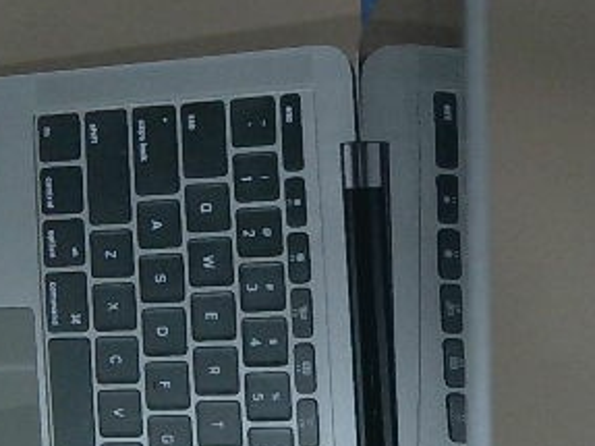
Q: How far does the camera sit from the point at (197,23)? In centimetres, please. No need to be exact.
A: 37
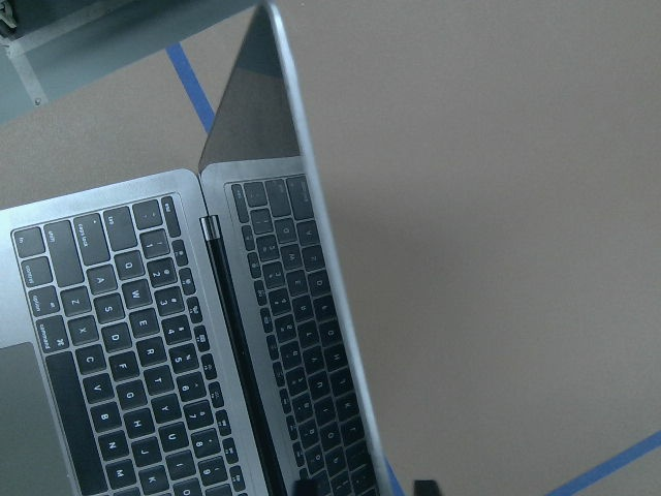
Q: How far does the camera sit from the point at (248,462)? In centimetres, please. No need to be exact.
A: 32
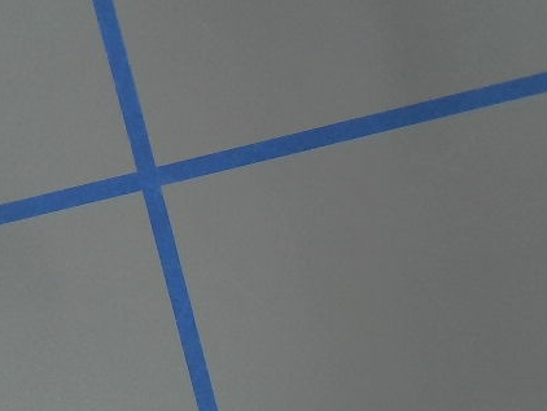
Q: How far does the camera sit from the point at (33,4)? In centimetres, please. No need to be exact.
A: 32
